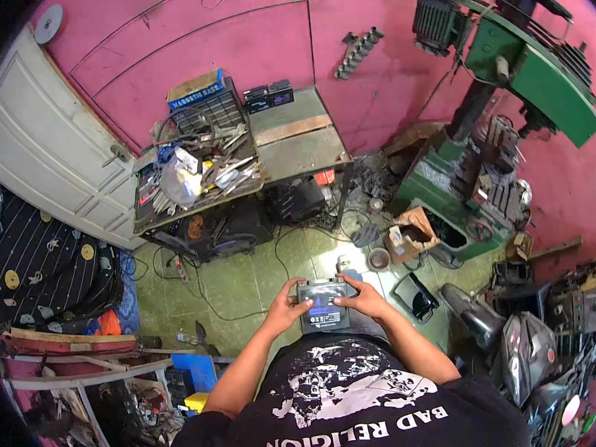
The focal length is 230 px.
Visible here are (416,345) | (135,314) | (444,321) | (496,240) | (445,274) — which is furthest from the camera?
(135,314)

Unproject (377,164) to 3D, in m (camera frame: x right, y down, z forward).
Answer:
(0.571, -0.432, 1.556)

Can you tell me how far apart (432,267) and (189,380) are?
1631 mm

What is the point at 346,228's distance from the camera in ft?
4.973

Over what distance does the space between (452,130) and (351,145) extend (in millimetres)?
779

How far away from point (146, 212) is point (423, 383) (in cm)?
111.3

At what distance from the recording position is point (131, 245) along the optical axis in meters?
1.582

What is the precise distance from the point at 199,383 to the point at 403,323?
994 millimetres

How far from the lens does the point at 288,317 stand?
477 millimetres

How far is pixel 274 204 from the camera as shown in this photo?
162.6 centimetres

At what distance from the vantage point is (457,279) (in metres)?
1.358

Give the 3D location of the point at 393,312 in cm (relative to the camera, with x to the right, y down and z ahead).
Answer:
(20.4, 19.2, 44.0)

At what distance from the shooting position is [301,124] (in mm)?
941

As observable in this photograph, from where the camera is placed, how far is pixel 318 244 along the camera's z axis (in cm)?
154.9

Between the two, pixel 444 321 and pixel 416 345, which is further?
pixel 444 321

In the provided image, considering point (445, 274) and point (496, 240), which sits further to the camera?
point (445, 274)

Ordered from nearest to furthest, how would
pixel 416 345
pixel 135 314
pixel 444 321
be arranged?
pixel 416 345 < pixel 444 321 < pixel 135 314

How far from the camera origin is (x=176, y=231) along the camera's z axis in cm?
138.1

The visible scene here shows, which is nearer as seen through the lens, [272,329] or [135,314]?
[272,329]

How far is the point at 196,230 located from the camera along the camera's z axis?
1.280m

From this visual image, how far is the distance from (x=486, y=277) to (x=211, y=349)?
211.7 centimetres

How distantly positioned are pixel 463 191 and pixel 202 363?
162.6cm

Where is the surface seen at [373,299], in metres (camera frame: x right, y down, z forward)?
(0.165, 0.170, 0.472)
